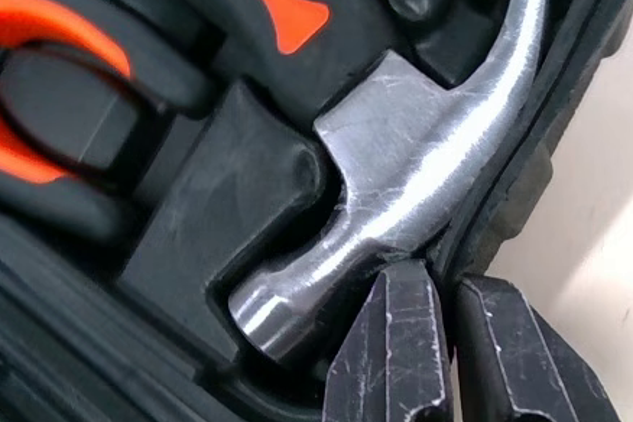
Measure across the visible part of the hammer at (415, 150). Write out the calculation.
True span ≈ 3.0 cm
Opposite edges: (356, 88), (462, 200)
Span in the image = √((462 − 356)² + (200 − 88)²) = 154 px
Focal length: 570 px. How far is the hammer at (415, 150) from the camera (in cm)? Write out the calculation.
Distance = focal length × true span / span in the image = 570 × 3.0 / 154 = 11.1 cm
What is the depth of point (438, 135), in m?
0.105
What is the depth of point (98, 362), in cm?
11.7
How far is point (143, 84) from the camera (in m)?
0.124
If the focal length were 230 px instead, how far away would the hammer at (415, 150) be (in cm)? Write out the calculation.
Distance = focal length × true span / span in the image = 230 × 3.0 / 154 = 4.5 cm
